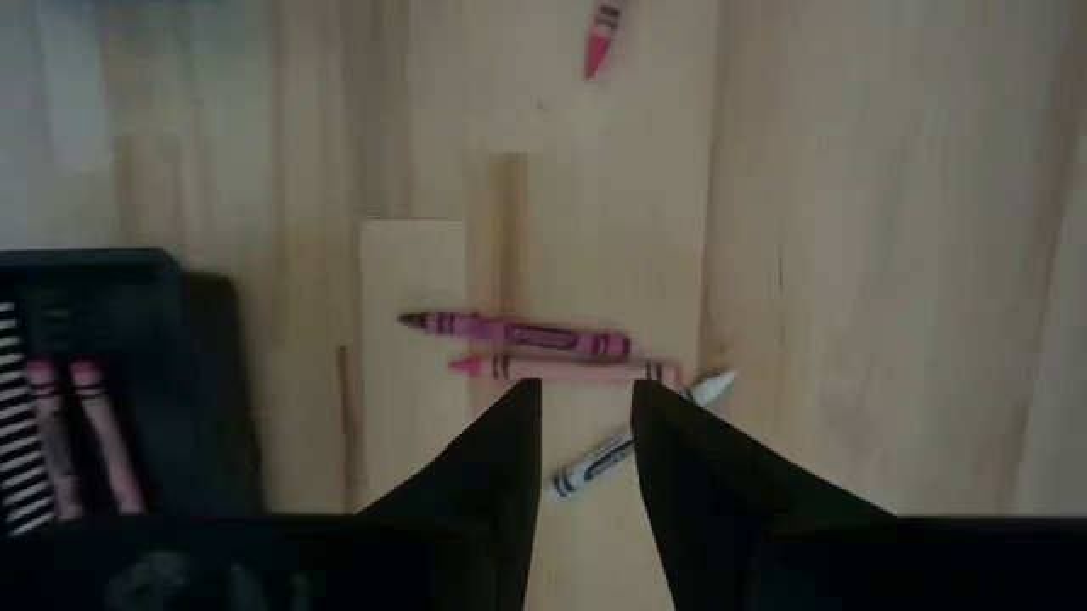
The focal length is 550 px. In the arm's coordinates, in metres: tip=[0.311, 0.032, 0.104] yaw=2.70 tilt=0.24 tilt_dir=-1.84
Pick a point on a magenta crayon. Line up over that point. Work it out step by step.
Magenta crayon: pixel (518, 331)
Going straight down, the gripper lands at: (586, 329)
Gap right in the picture ≈ -0.026 m
Gap up in the picture ≈ 0.000 m
Picture right, in the arm's axes = (cos(yaw), sin(yaw)) = (cos(2.70), sin(2.70)) = (-0.904, 0.427)
Picture up, in the arm's axes = (-sin(yaw), cos(yaw)) = (-0.427, -0.904)
Move = gap right × picture right + gap up × picture up = -0.026 × (-0.904, 0.427) + 0.000 × (-0.427, -0.904) = (0.024, -0.011) m
Goal = tip + move = (0.311, 0.032) + (0.024, -0.011) = (0.335, 0.021) m
Distance to move = √(0.024² + (-0.011)²) = 0.026 m
Lined up already (within 0.02 m)? 0.026 ≥ 0.02, so no
